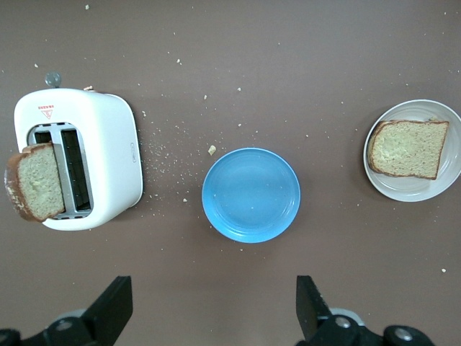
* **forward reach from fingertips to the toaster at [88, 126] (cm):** 26.1
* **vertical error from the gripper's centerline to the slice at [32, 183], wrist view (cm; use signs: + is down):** -3.3
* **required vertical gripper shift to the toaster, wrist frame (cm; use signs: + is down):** -11.4
